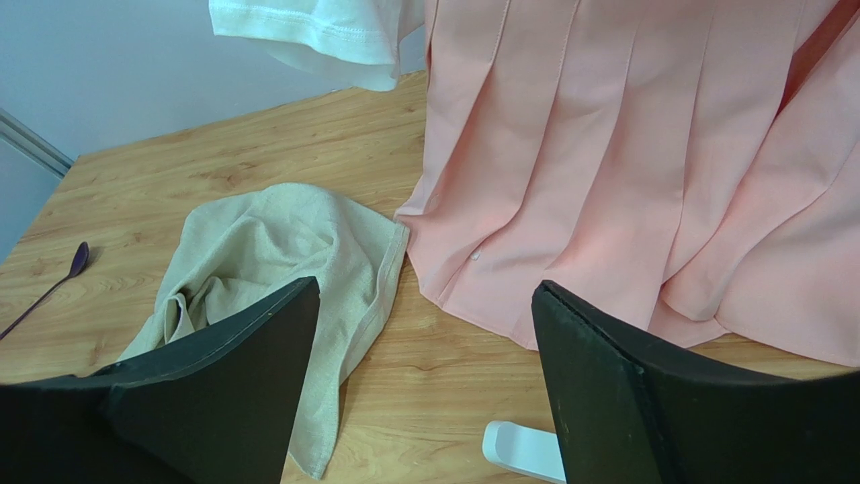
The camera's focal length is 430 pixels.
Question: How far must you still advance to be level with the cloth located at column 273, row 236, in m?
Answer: Around 0.268 metres

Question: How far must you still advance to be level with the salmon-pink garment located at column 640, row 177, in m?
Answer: Around 0.168 metres

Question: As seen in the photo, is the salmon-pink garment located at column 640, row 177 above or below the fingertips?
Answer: Above

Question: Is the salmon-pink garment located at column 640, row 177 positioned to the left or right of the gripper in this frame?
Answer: Right

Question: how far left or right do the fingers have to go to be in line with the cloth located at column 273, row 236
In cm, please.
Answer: 19.1 centimetres left

